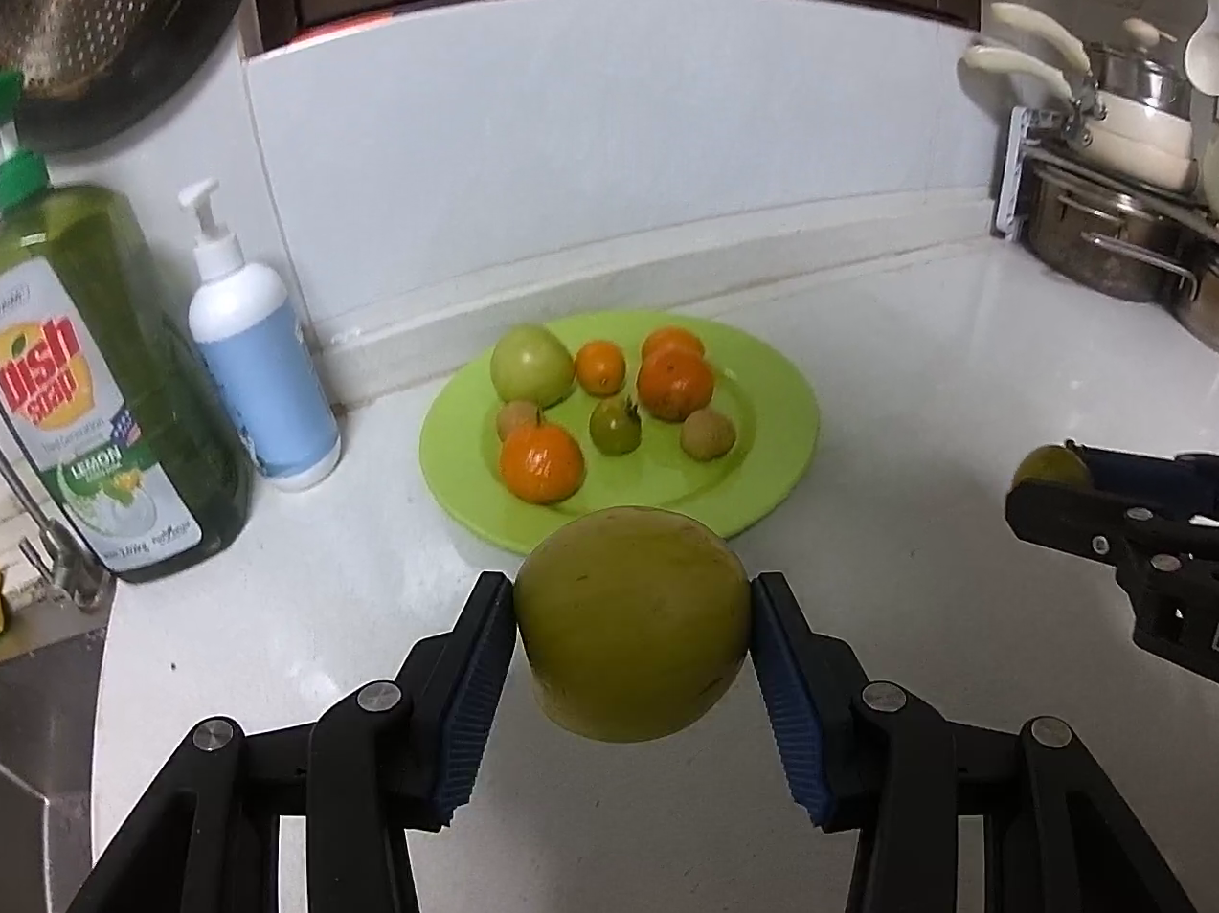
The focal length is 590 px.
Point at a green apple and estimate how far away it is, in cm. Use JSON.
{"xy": [532, 365], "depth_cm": 32.8}
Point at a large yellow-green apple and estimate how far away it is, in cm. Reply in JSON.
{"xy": [631, 624], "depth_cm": 9.5}
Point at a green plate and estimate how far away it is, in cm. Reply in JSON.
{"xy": [760, 398], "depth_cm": 33.5}
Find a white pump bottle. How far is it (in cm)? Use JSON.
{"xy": [263, 369], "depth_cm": 26.5}
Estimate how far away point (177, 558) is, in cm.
25.7
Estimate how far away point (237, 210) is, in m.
0.287
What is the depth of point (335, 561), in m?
0.273
